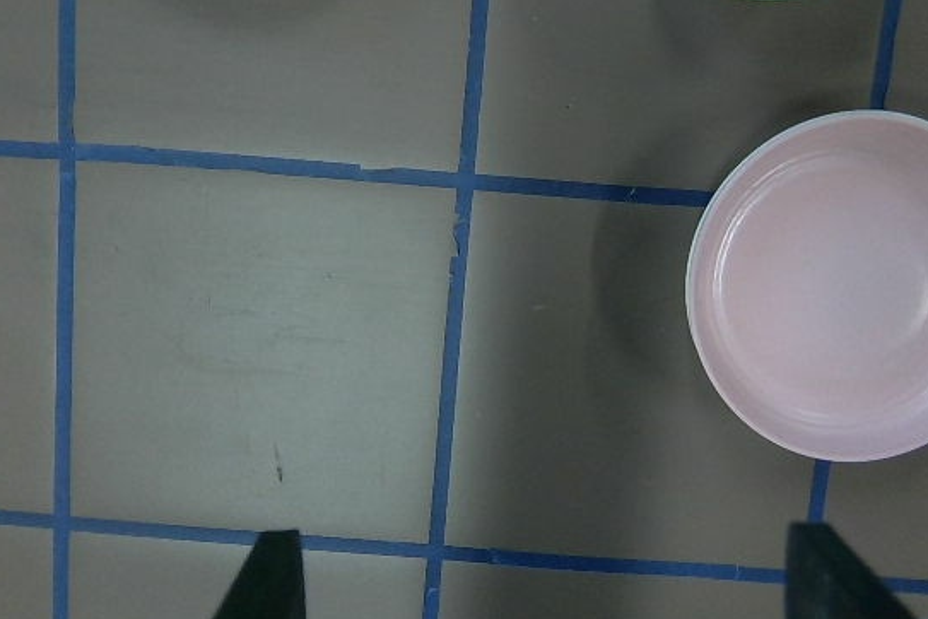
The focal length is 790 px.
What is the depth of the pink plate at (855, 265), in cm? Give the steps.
Physical size ≈ 20.6 cm
Edges: (853, 112), (853, 459)
Size in pixels = 459 − 112 = 347 px
Distance = focal length × physical size ÷ size in pixels = 790 × 20.6 ÷ 347 = 46.9 cm
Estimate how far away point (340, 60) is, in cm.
47.7
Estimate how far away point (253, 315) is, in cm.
49.6
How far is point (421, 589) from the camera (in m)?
0.520
